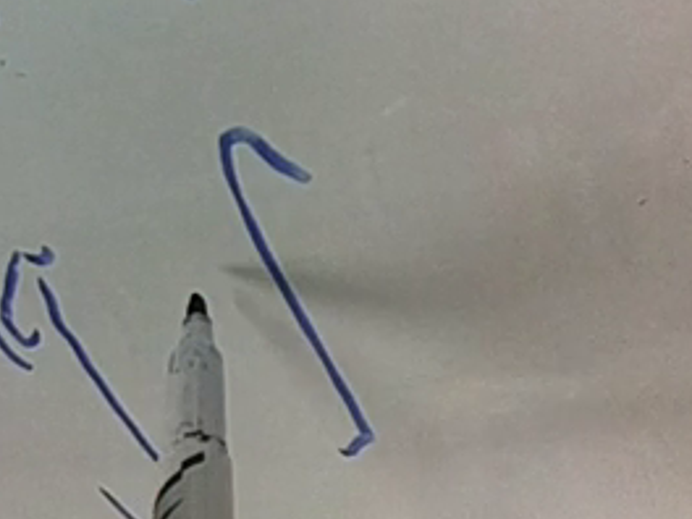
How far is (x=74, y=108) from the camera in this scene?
147 mm

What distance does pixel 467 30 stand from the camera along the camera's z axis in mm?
119

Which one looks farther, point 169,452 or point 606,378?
point 606,378

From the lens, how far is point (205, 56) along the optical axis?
13.3cm

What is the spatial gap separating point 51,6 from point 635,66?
9.0cm

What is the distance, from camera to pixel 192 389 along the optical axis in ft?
0.418

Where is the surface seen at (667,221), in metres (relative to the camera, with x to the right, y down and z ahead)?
(0.048, -0.004, 0.128)

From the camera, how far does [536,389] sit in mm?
155

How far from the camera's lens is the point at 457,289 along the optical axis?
147 mm

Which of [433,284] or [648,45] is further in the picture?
[433,284]

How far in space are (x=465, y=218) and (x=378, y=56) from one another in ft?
0.095

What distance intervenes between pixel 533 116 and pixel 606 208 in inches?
0.72

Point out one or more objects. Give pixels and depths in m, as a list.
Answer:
- white marker (197, 507): 0.105 m
- board (638, 155): 0.124 m

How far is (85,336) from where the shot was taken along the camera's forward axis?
18.2 centimetres

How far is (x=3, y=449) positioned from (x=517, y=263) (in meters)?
0.151

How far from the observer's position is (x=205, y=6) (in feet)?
0.420

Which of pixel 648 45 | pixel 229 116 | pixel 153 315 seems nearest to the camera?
pixel 648 45

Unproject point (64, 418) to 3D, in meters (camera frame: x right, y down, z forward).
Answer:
(-0.065, 0.039, 0.204)
